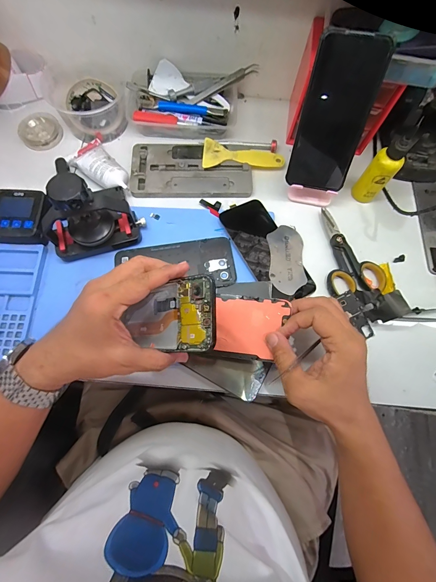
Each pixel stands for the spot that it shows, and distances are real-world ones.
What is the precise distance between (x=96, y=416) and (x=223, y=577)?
337 millimetres

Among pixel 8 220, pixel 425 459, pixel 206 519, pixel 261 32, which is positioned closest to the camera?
pixel 206 519

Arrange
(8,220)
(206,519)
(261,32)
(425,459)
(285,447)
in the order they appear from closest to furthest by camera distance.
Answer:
1. (206,519)
2. (8,220)
3. (261,32)
4. (285,447)
5. (425,459)

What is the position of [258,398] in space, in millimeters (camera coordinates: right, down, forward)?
(78, 206, 557)

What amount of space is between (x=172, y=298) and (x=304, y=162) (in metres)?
0.25

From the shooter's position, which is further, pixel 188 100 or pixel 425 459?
pixel 425 459

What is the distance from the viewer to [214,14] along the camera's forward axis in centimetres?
39.9

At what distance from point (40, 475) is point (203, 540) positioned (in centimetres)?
28.8

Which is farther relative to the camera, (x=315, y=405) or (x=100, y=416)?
(x=100, y=416)

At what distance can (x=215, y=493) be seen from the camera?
0.31m

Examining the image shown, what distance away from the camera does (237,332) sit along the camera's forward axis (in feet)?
1.08

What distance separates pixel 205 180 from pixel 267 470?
0.45m

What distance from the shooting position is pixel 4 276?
0.37m

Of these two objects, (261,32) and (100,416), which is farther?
(100,416)

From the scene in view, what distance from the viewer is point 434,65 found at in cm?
34.1

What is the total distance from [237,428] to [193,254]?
0.898 ft

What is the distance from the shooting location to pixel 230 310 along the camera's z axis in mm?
335

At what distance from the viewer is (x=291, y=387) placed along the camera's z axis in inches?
10.73

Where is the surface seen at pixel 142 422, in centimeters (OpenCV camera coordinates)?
(-11.6, 20.3, 44.7)

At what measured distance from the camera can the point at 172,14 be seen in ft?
1.32

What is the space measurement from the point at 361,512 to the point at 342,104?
1.482 ft

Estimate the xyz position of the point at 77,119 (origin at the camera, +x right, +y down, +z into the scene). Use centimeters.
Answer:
(-22.1, -27.0, 45.5)

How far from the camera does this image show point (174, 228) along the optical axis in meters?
0.41
